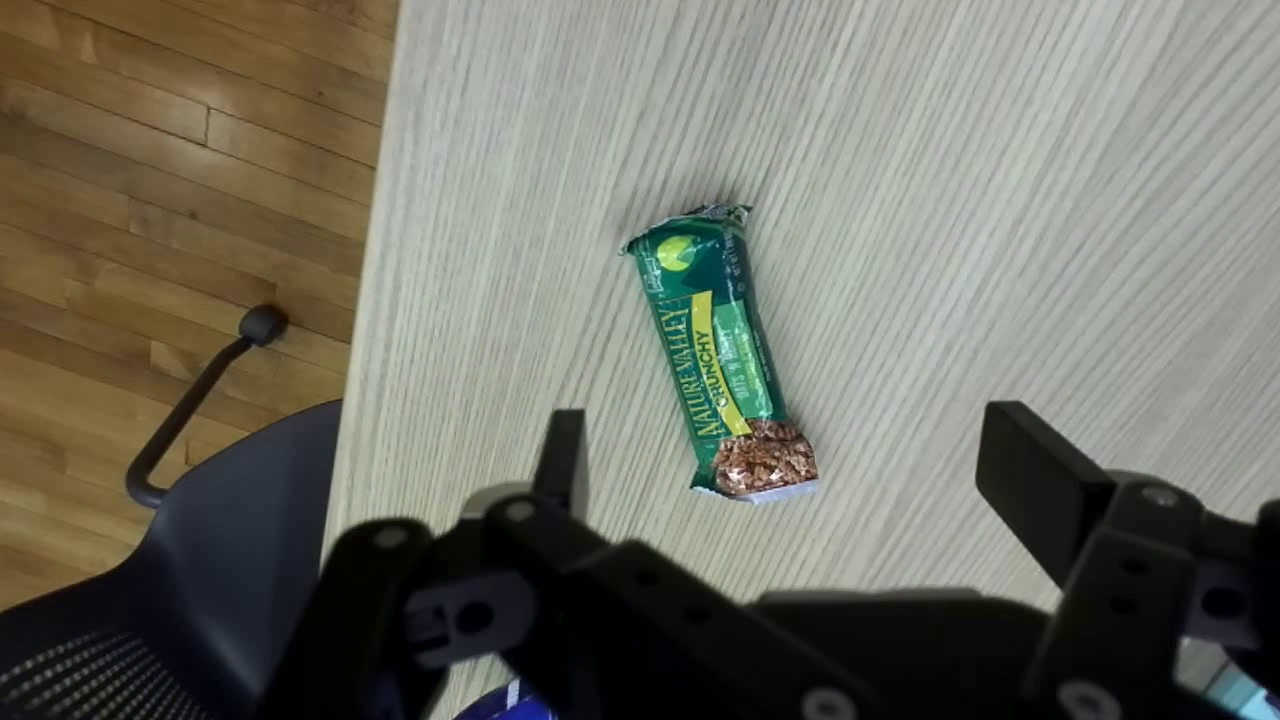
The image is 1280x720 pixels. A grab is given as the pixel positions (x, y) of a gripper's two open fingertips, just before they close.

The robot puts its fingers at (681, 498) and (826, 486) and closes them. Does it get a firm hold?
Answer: No

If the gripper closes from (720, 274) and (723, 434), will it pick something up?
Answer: No

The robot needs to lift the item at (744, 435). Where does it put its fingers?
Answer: [[652, 376], [795, 340]]

